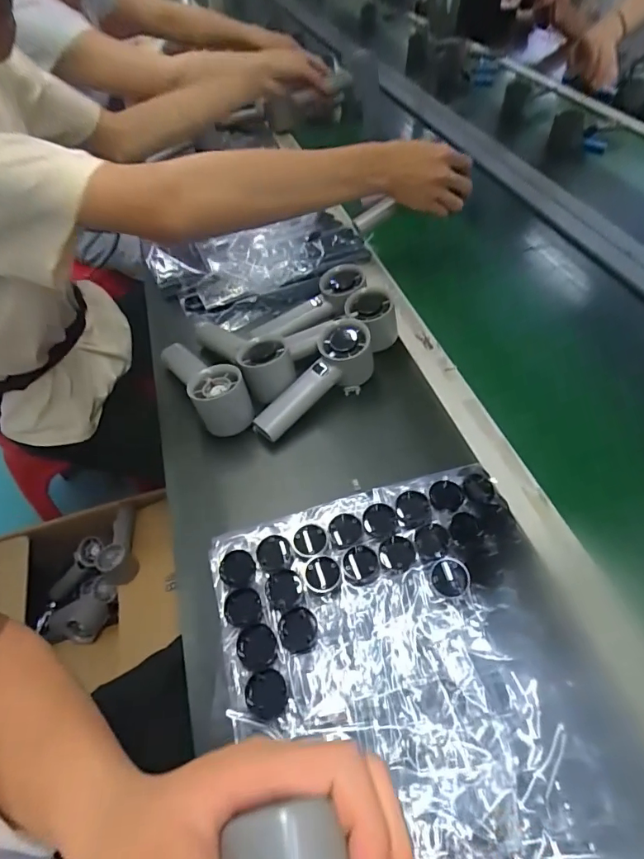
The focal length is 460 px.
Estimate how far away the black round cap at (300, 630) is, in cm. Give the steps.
Edge pixels: (298, 606), (298, 654)
Physical span ≈ 3.6 cm
Apparent span = 654 - 606 = 48 px
Distance from the camera = focal length · physical span / apparent span = 460 · 3.6 / 48 = 34.5 cm
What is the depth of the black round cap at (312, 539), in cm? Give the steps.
Edge pixels: (310, 524), (310, 558)
Physical span ≈ 2.8 cm
Apparent span = 558 - 524 = 34 px
Distance from the camera = focal length · physical span / apparent span = 460 · 2.8 / 34 = 37.9 cm
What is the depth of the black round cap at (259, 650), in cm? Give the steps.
Edge pixels: (257, 624), (257, 671)
Physical span ≈ 3.6 cm
Apparent span = 671 - 624 = 47 px
Distance from the camera = focal length · physical span / apparent span = 460 · 3.6 / 47 = 35.2 cm
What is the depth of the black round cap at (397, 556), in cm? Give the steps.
Edge pixels: (397, 535), (397, 572)
Physical span ≈ 3.1 cm
Apparent span = 572 - 535 = 37 px
Distance from the camera = focal length · physical span / apparent span = 460 · 3.1 / 37 = 38.5 cm
